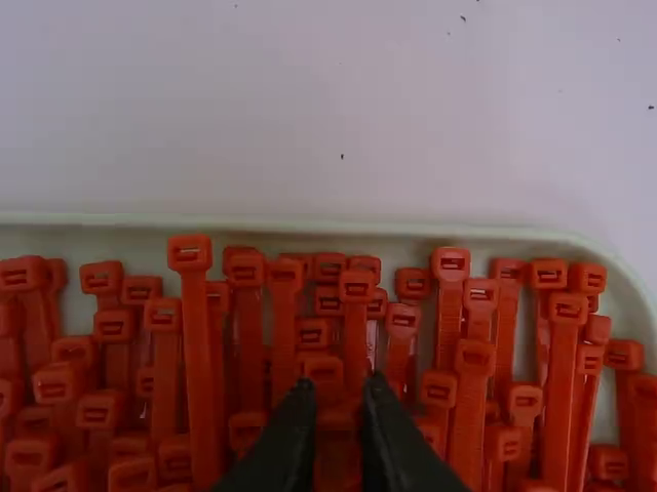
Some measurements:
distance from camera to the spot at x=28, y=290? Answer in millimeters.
Roughly 97 millimeters.
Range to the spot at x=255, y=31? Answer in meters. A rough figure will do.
Roughly 0.12 meters.
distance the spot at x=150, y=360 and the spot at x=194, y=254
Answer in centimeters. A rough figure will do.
Roughly 3 centimeters.
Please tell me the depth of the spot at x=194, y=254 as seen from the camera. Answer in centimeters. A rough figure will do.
Roughly 9 centimeters.
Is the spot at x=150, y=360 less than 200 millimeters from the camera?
Yep.
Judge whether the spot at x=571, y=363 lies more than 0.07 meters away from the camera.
Yep.
